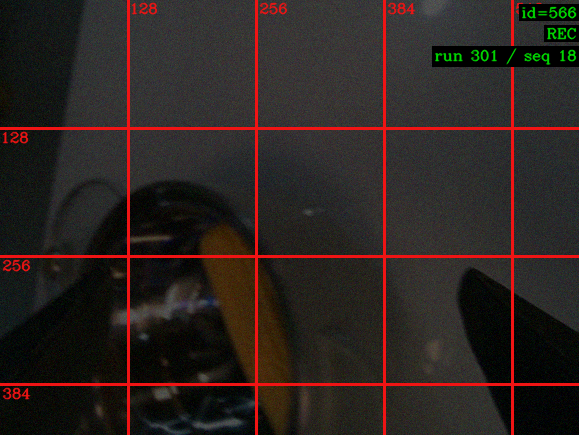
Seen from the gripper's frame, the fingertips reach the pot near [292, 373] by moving 1.4 cm to the right, 13.0 cm down and 6.9 cm forward.
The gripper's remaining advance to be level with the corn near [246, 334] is 12.9 cm.
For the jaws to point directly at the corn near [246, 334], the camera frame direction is down.
